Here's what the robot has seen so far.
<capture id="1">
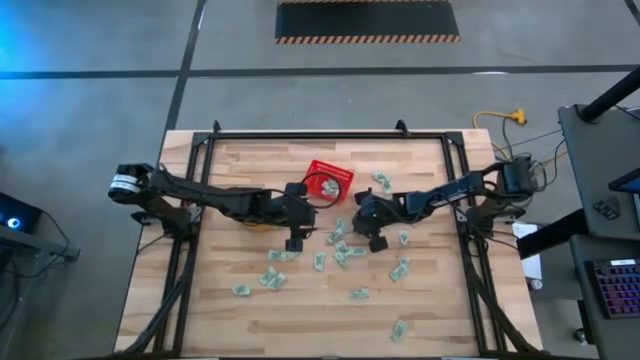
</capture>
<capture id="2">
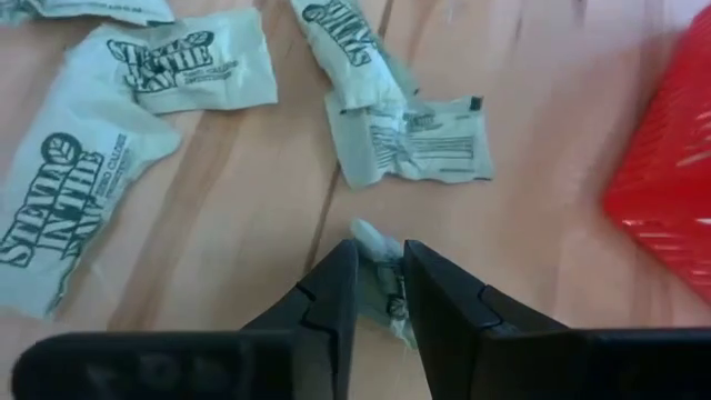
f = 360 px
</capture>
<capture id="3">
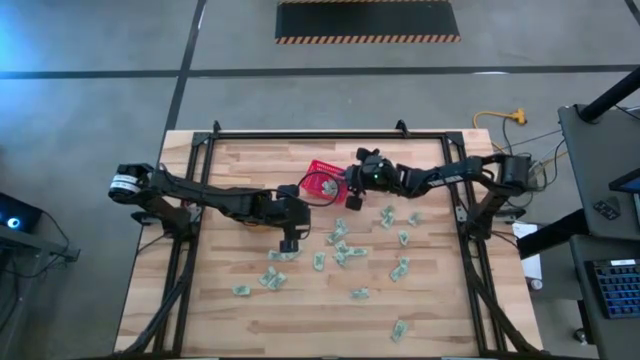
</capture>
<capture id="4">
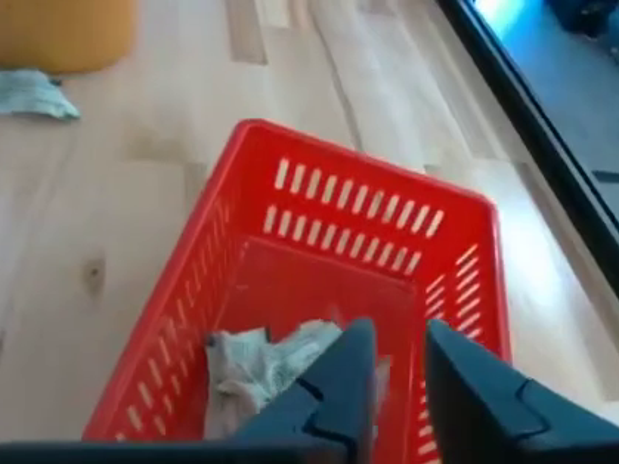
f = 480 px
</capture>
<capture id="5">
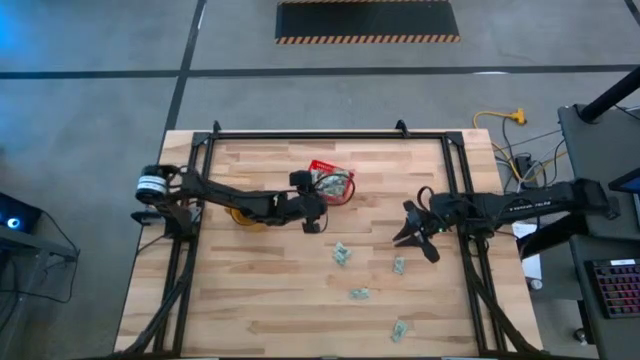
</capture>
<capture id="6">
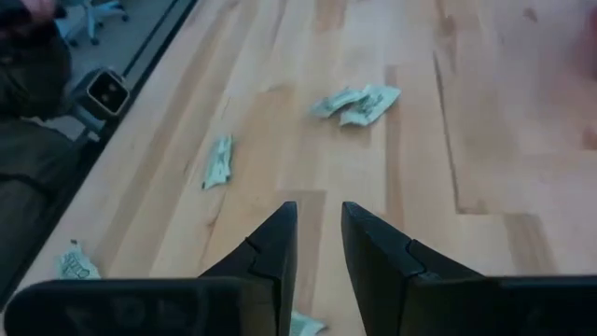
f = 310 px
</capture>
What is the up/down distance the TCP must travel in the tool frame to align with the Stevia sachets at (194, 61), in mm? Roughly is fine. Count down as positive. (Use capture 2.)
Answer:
-56
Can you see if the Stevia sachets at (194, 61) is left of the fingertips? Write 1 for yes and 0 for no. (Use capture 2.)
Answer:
1
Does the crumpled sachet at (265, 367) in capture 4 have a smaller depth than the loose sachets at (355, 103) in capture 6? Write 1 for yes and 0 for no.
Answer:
1
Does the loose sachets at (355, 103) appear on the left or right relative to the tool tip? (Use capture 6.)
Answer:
right
